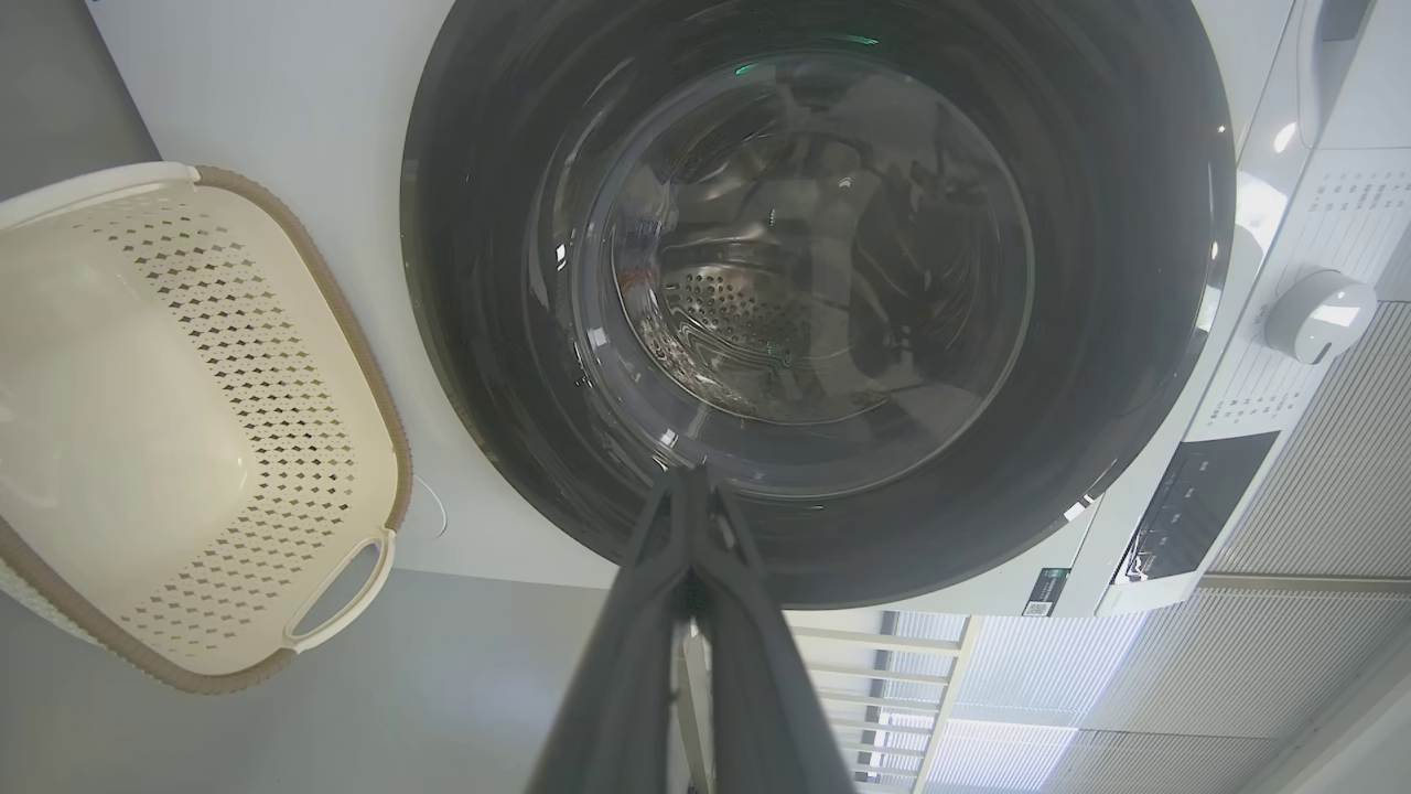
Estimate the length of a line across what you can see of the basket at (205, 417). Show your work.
Physical size ≈ 29.2 cm
Endpoints: (205, 168), (205, 691)
Size in the image = 691 - 168 = 523 px
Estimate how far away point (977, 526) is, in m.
0.363
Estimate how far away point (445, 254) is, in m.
0.322
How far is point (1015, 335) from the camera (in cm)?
32.5
